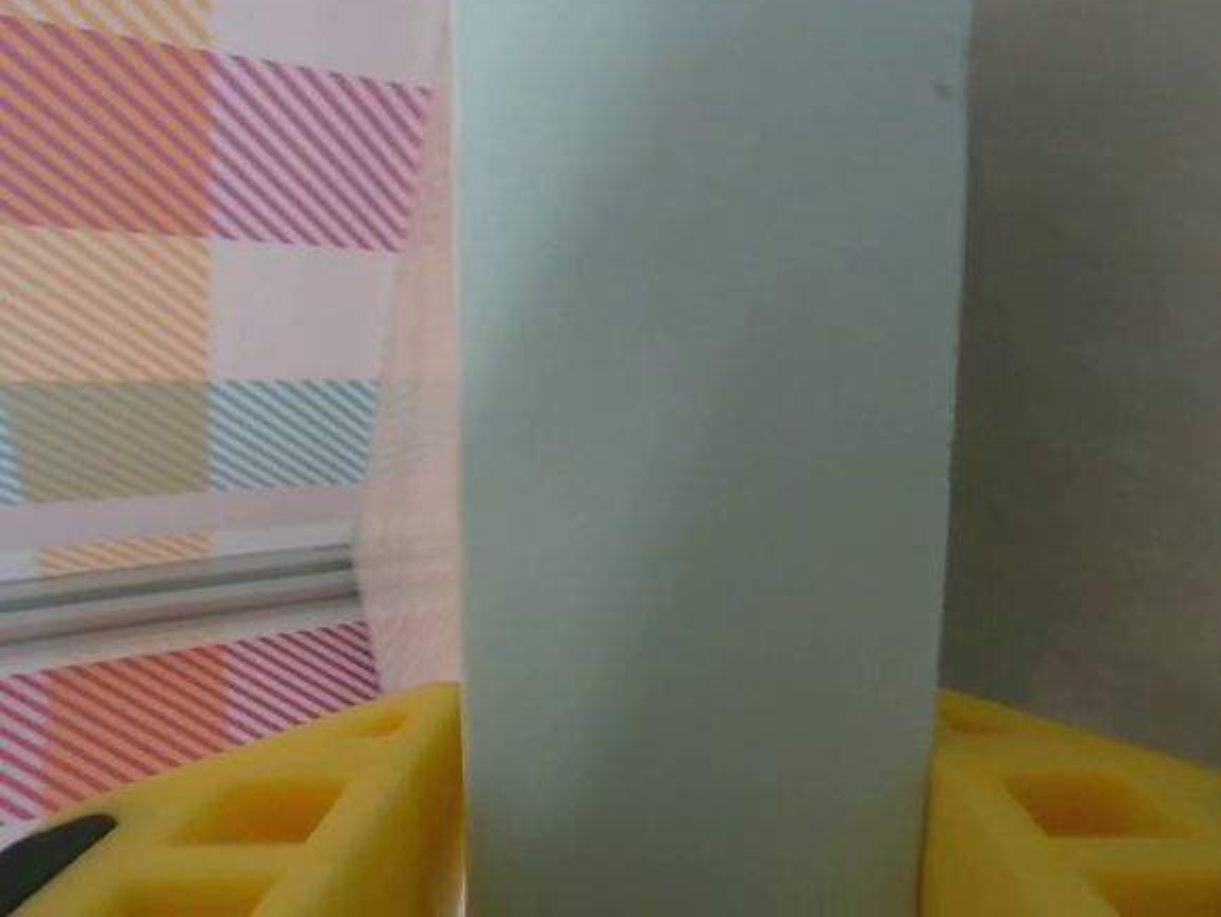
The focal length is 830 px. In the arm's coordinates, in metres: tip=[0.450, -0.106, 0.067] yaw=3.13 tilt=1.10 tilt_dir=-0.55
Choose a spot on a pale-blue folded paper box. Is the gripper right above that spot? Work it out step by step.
Pale-blue folded paper box: at (708, 432)
Going straight down, the gripper lands at: (964, 661)
Error right in the picture ≈ 0.023 m, ignoring height (the point only appears left of the landing spot because of the viewpoint)
Error up in the picture ≈ 0.033 m
Picture right, in the arm's axes = (cos(yaw), sin(yaw)) = (cos(3.13), sin(3.13)) = (-1.000, 0.012)
Picture up, in the arm's axes = (-sin(yaw), cos(yaw)) = (-0.012, -1.000)
Move = error right * picture right + error up * picture up = 0.023 * (-1.000, 0.012) + 0.033 * (-0.012, -1.000) = (-0.023, -0.033) m
New position = tip + move = (0.450, -0.106) + (-0.023, -0.033) = (0.427, -0.139) m
Length of the move = sqrt((-0.023)^2 + (-0.033)^2) = 0.040 m
Lined up (within 0.02 m)? 0.040 >= 0.02, so no
